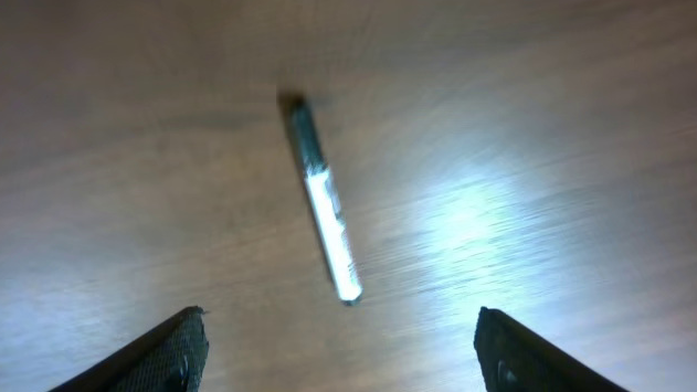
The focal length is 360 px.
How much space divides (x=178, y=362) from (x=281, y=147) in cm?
14.7

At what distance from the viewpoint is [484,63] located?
20.3 cm

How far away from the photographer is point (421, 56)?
0.198 m

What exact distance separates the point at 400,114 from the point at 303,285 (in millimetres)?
134

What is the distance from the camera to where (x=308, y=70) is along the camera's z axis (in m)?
0.195

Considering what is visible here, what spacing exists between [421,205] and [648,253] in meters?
0.188

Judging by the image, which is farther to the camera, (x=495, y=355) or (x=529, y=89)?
(x=529, y=89)

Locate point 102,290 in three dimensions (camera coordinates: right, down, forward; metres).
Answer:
(-0.167, 0.064, 0.239)

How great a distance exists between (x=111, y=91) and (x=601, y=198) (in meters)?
0.314

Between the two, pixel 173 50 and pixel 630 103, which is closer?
pixel 173 50

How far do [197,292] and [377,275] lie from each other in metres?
0.126

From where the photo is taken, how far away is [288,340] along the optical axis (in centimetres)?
27.2

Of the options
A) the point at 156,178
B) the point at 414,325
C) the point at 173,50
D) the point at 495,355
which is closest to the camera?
the point at 495,355

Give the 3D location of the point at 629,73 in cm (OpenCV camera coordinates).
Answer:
(16.7, -7.3, 21.4)

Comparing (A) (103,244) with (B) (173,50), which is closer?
(B) (173,50)

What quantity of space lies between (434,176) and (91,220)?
216 millimetres

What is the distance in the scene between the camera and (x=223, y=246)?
23.4 centimetres

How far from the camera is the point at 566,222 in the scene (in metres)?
0.253

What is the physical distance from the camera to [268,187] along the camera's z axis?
8.67 inches

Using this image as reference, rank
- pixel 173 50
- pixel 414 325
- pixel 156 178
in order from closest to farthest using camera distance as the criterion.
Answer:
pixel 173 50 → pixel 156 178 → pixel 414 325

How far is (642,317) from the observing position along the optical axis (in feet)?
0.986

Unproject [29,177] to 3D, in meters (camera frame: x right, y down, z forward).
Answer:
(-0.185, -0.011, 0.203)

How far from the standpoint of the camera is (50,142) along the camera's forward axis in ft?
0.645
